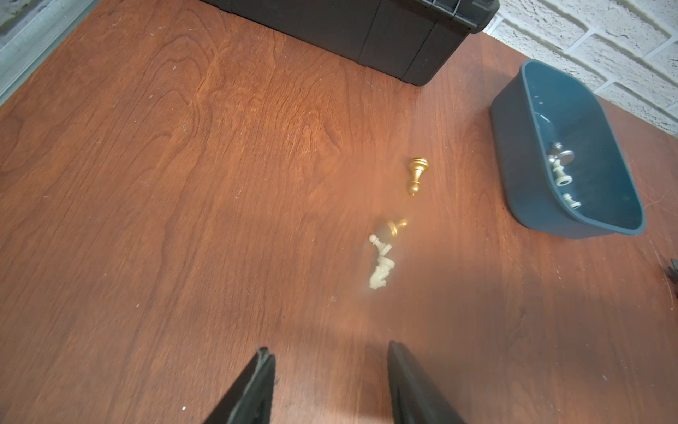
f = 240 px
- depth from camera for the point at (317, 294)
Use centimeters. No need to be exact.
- 22 centimeters or so.
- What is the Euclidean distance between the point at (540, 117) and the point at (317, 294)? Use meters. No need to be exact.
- roughly 0.48 meters
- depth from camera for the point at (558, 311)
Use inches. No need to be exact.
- The camera is 12 inches from the point at (558, 311).
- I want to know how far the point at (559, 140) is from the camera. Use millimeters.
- The camera is 403 millimeters from the point at (559, 140).
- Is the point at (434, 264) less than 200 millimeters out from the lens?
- No.
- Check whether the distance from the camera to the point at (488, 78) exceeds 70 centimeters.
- No.
